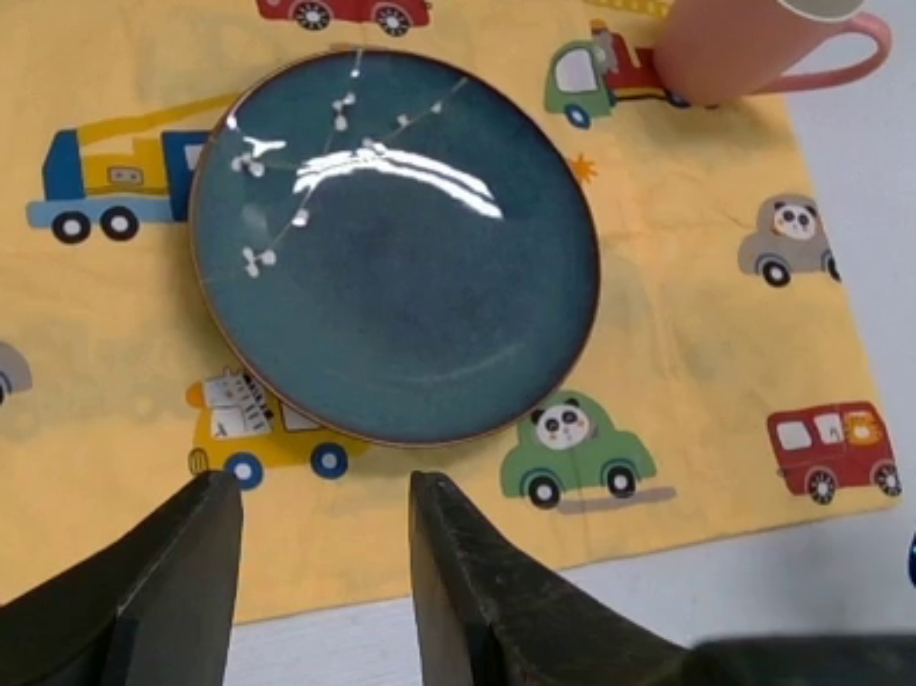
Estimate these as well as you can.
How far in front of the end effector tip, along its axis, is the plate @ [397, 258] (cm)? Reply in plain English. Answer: 26.9 centimeters more.
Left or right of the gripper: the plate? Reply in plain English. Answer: right
